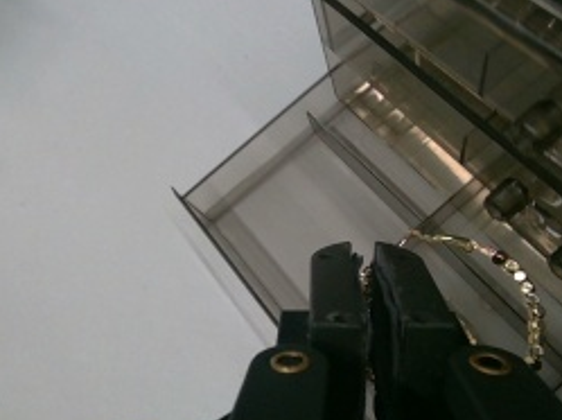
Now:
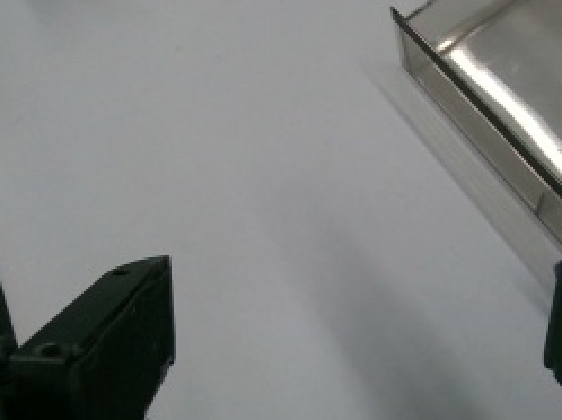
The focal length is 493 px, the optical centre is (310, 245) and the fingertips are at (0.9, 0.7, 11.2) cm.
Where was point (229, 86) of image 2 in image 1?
[63, 241]
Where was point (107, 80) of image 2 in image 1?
out of view
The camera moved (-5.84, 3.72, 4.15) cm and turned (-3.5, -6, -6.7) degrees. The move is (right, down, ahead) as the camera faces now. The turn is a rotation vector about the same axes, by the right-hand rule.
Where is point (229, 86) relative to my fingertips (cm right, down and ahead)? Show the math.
In image 1: (63, 241)
Lens distortion: small
Corrected for the turn = (63, 241) rotated by (3.5, 6, 6.7) degrees = (127, 187)
Parallax in x = 127 - 229 = -102 px
Pixels from centre = 127 - 310 = -183 px
Depth = (focal length × move right - pixels from centre × move ahead) / parallax = (493 × (-5.84) - (-183) × 4.15) / (-102) = (-2879.12 - (-759.45)) / (-102) = -2119.67 / (-102) = 20.8 cm
Right of the camera = (x - centre x) × depth / focal length = (229 - 310) × 20.8 / 493 = -3.4 cm
Down from the camera = (y - centre y) × depth / focal length = (86 - 245) × 20.8 / 493 = -6.7 cm
Offset = (right, down, depth) - fingertips = (-3.4, -6.7, 20.8) - (0.9, 0.7, 11.2) = (-4.3, -7.4, 9.6) cm
Between the fingers? no
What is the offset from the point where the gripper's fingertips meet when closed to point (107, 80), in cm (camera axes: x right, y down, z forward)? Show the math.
In image 1: out of view, so can't triangulate
Depth ≈ 23.3 cm
Right of the camera = (x - centre x) × depth / focal length = (107 - 310) × 23.3 / 493 = -9.6 cm
Down from the camera = (y - centre y) × depth / focal length = (80 - 245) × 23.3 / 493 = -7.8 cm
Offset = (right, down, depth) - fingertips = (-9.6, -7.8, 23.3) - (0.9, 0.7, 11.2) = (-10.5, -8.5, 12.1) cm
Between the fingers? no
